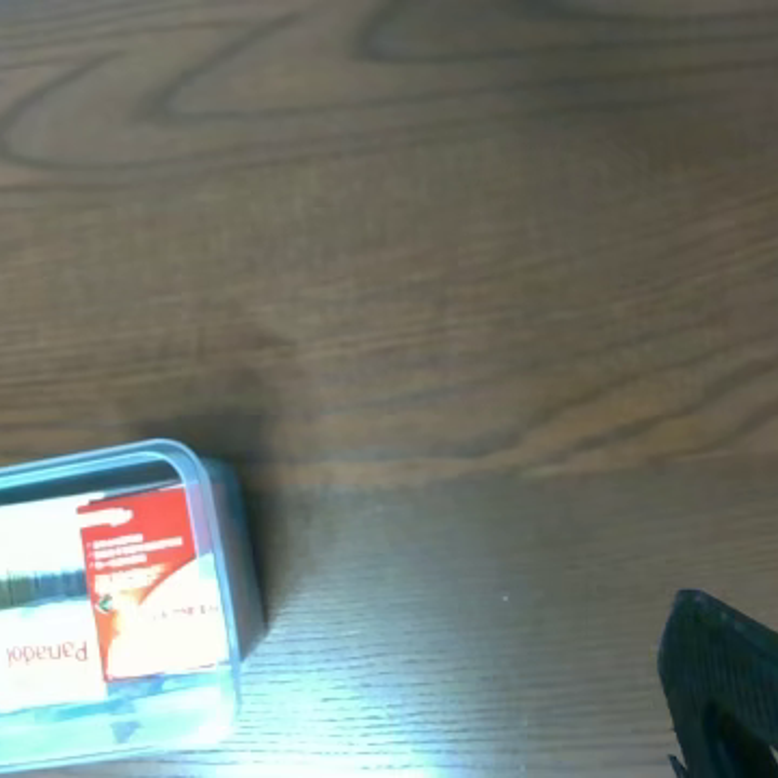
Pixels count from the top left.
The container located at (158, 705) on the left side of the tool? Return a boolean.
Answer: true
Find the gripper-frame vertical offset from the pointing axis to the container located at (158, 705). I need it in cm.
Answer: down: 21.6 cm
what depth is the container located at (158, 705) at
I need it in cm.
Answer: 34.5 cm
